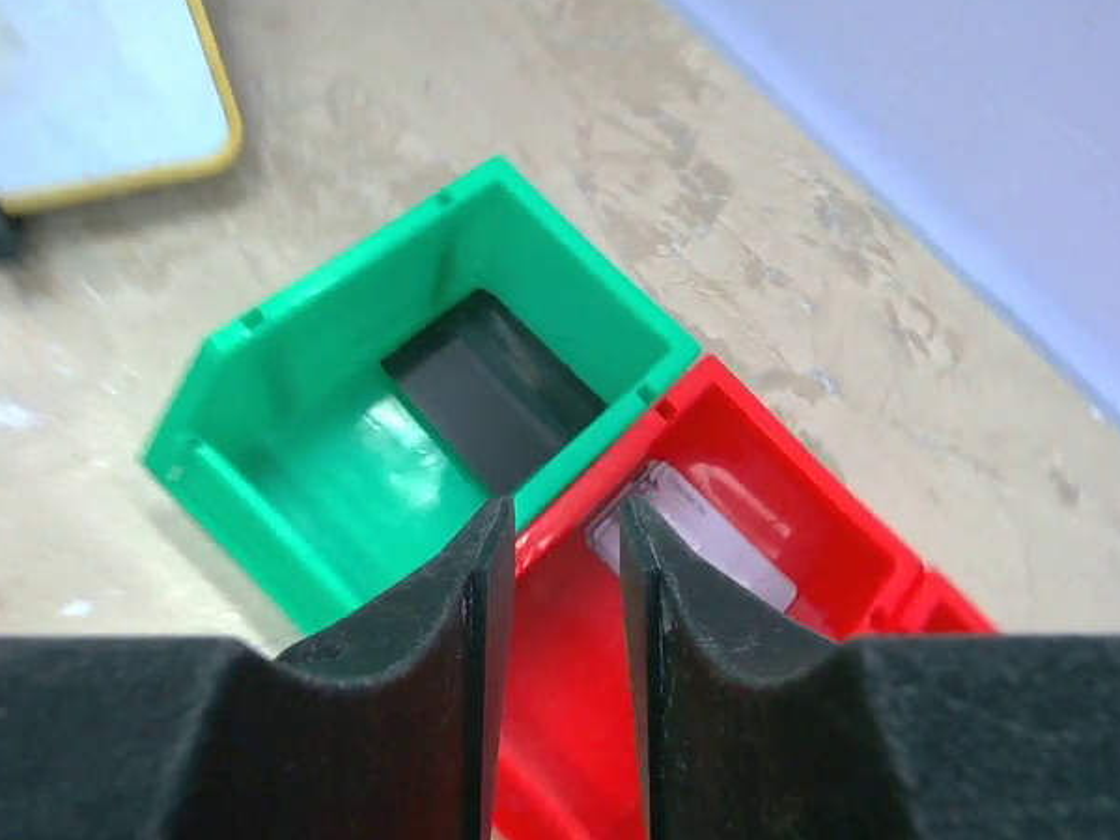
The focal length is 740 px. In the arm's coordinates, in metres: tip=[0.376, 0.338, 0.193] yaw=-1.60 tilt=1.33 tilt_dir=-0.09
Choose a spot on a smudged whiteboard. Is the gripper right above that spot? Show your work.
Smudged whiteboard: at (98, 92)
Going straight down, the gripper lands at: (466, 644)
Error right in the image ≈ -0.175 m
Error up in the image ≈ 0.211 m
Image right, in the arm's axes = (cos(yaw), sin(yaw)) = (cos(-1.60), sin(-1.60)) = (-0.029, -1.000)
Image up, in the arm's axes = (-sin(yaw), cos(yaw)) = (1.000, -0.029)
Move = error right · image right + error up · image up = -0.175 · (-0.029, -1.000) + 0.211 · (1.000, -0.029) = (0.216, 0.169) m
Goal = tip + move = (0.376, 0.338) + (0.216, 0.169) = (0.592, 0.507) m
Distance to move = √(0.216² + 0.169²) = 0.274 m
Lined up (within 0.02 m)? 0.274 ≥ 0.02, so no
